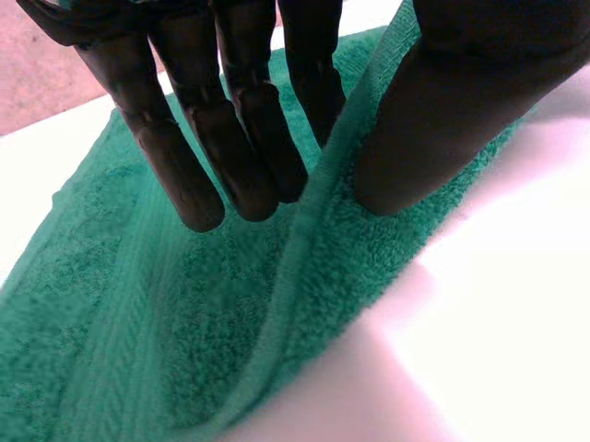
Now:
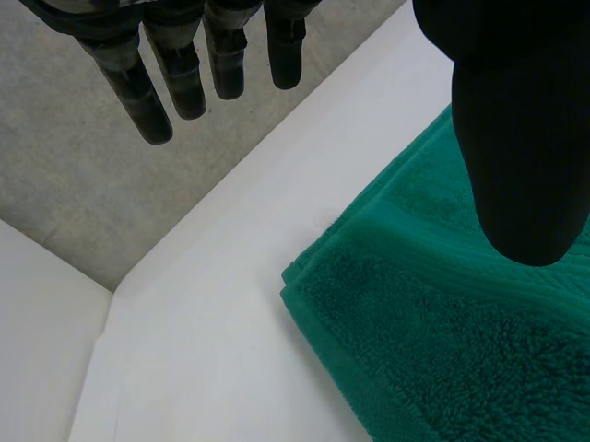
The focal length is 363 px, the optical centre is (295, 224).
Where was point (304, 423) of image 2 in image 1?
out of view
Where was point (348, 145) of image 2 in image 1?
hidden
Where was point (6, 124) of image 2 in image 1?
out of view
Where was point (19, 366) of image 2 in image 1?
out of view
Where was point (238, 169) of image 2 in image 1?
[53, 120]
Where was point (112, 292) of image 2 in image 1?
out of view
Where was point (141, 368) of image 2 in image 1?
out of view
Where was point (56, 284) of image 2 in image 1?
out of view
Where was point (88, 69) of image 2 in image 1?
out of view
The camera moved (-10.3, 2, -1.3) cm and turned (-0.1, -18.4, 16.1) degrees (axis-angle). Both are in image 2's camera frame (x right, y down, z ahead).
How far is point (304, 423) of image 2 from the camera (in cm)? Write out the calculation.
In image 1: out of view, so can't triangulate
Depth by eye ≈ 18.4 cm
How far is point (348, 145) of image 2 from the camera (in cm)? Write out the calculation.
In image 1: hidden, so can't triangulate
Depth by eye ≈ 38.7 cm
